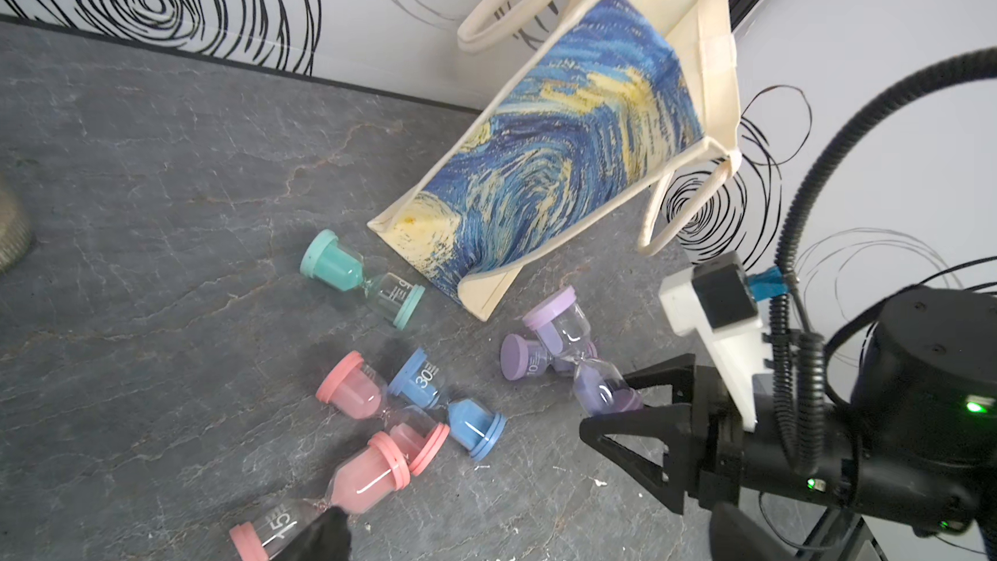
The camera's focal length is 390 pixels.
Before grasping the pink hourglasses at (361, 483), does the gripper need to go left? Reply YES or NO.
YES
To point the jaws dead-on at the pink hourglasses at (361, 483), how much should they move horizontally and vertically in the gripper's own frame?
Left: 4.7 in, down: 5.7 in
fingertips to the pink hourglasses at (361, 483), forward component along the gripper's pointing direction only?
Approximately 5.0 in
